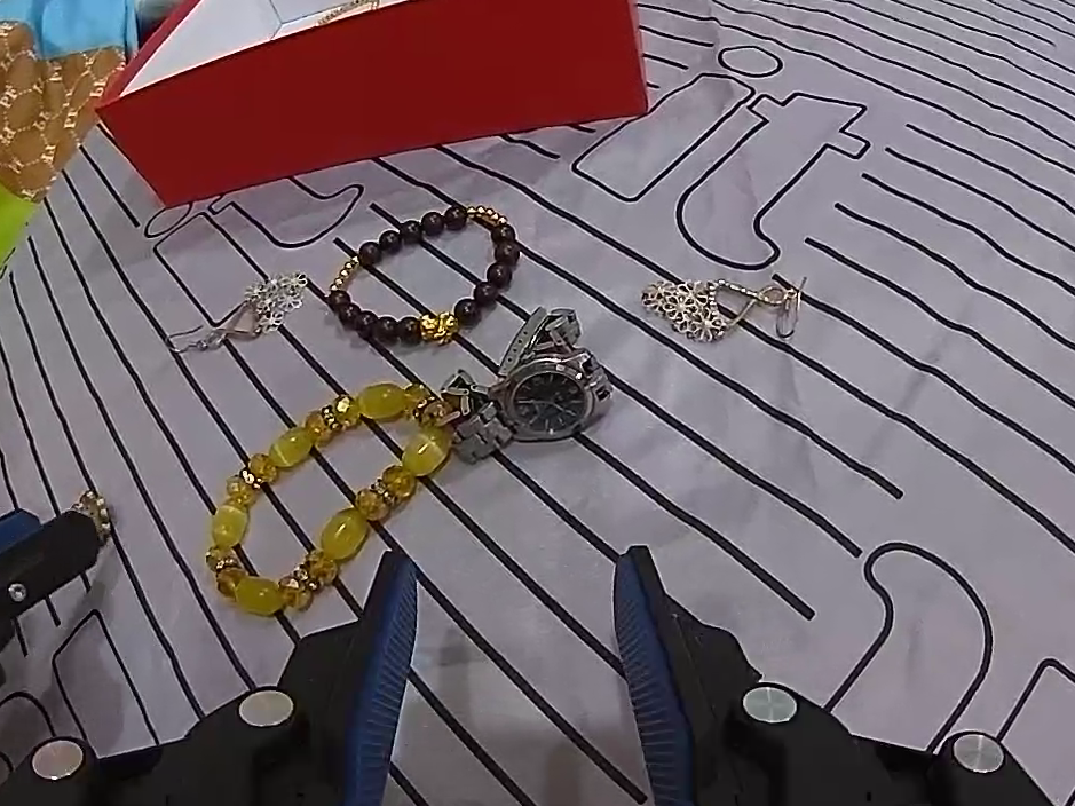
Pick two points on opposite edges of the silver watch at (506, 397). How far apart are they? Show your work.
Real size ≈ 4.3 cm
Edges: (450, 428), (591, 353)
Size in the image = √((591 - 450)² + (428 - 353)²) = 160 px
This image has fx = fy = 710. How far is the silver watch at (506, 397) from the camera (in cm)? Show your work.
Distance from the camera = focal length · real size / size in the image = 710 · 4.3 / 160 = 19.1 cm
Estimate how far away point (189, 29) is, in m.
0.310
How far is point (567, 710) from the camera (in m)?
0.149
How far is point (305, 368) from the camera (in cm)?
22.4
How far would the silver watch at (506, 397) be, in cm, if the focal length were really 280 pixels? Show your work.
Distance from the camera = focal length · real size / size in the image = 280 · 4.3 / 160 = 7.5 cm
